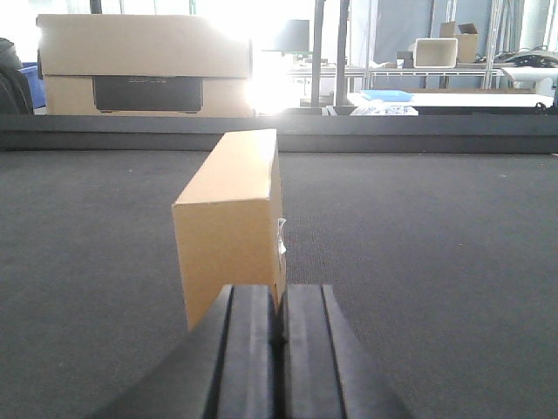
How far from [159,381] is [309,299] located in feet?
0.131

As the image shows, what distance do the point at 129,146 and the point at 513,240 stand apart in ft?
2.550

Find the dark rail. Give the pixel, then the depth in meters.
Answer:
(419, 140), 0.972 meters

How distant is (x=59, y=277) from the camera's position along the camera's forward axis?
461 mm

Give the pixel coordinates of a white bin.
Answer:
(435,52)

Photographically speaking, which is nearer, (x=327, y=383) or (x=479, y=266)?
(x=327, y=383)

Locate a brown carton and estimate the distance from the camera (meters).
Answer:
(144, 65), 0.951 meters

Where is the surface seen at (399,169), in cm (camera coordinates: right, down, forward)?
(25.3, -4.4, 84.1)

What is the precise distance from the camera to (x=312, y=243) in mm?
531

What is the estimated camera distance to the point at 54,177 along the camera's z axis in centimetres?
79.7

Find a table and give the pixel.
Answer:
(444, 99)

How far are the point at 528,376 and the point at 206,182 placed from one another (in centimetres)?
27.4

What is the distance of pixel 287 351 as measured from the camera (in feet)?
0.281

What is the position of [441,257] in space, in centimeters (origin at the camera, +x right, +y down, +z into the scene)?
(19.6, 7.4, 49.6)

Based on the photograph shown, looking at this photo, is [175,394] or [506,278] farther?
[506,278]

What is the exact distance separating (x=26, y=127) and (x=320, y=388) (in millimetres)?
1063

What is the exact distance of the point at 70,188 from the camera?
2.410 feet

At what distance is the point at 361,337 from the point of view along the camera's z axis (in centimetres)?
36.3

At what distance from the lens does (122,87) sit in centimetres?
96.6

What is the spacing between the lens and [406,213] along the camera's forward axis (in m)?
0.622

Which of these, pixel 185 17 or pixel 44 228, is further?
pixel 185 17
